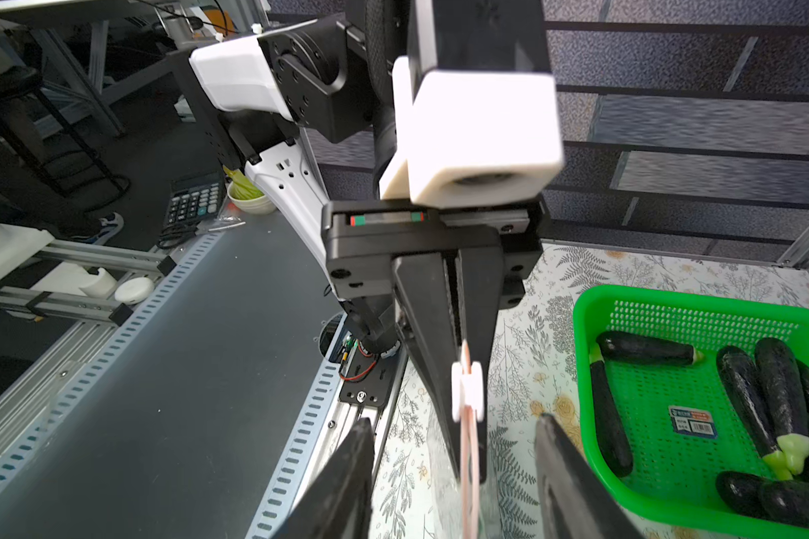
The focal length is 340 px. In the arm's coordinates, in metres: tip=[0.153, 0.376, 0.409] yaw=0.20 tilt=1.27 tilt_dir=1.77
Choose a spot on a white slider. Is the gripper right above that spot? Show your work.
White slider: pixel (466, 389)
Where the gripper would land: (452, 469)
Error right in the picture ≈ 0.004 m
Error up in the picture ≈ 0.022 m
Picture right, in the arm's axes = (cos(yaw), sin(yaw)) = (cos(0.20), sin(0.20)) = (0.980, 0.199)
Picture up, in the arm's axes = (-sin(yaw), cos(yaw)) = (-0.199, 0.980)
Move = error right × picture right + error up × picture up = 0.004 × (0.980, 0.199) + 0.022 × (-0.199, 0.980) = (0.000, 0.022) m
Goal = tip + move = (0.153, 0.376) + (0.000, 0.022) = (0.153, 0.398) m
Distance to move = √(0.000² + 0.022²) = 0.022 m
Lined up (within 0.02 m)? 0.022 ≥ 0.02, so no
